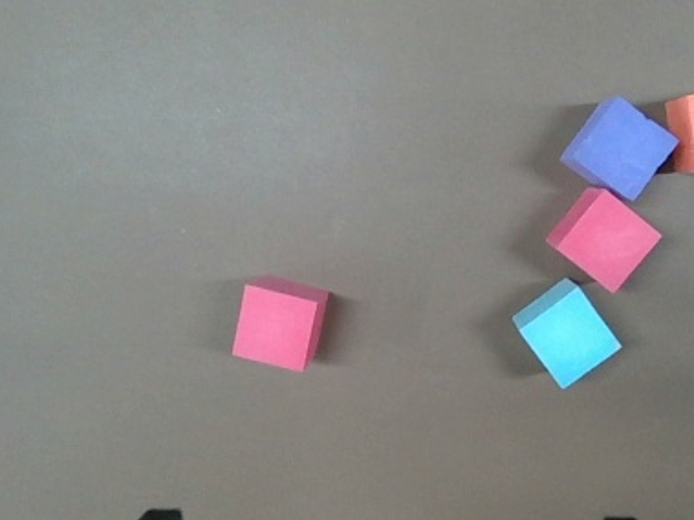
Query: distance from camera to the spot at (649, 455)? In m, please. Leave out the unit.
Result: 0.604
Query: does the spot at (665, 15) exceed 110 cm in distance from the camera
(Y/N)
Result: N
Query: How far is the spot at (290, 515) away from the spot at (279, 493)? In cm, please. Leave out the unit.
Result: 2.3
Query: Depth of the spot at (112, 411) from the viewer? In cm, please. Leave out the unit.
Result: 66.8
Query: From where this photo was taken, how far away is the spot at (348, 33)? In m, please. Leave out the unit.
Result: 0.603
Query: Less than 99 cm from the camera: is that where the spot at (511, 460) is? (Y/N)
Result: Y
